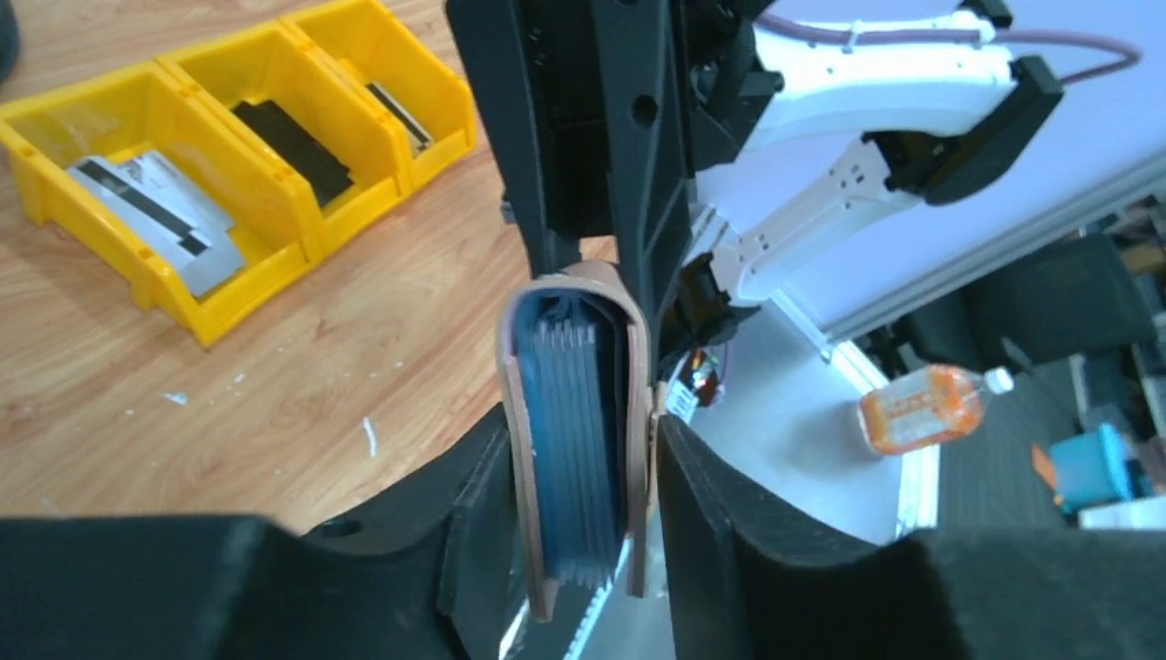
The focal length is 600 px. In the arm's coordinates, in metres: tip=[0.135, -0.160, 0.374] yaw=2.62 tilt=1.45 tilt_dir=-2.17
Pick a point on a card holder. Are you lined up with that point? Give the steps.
Card holder: at (572, 329)
Going straight down, the gripper lands at: (590, 409)
Gap right in the picture ≈ -0.018 m
Gap up in the picture ≈ 0.006 m
Picture right, in the arm's axes = (cos(yaw), sin(yaw)) = (cos(2.62), sin(2.62)) = (-0.867, 0.498)
Picture up, in the arm's axes = (-sin(yaw), cos(yaw)) = (-0.498, -0.867)
Move = gap right × picture right + gap up × picture up = -0.018 × (-0.867, 0.498) + 0.006 × (-0.498, -0.867) = (0.013, -0.014) m
Target = tip + move = (0.135, -0.160) + (0.013, -0.014) = (0.148, -0.174) m
Distance to move = √(0.013² + (-0.014)²) = 0.019 m
Lined up (within 0.02 m)? 0.019 < 0.02, so yes
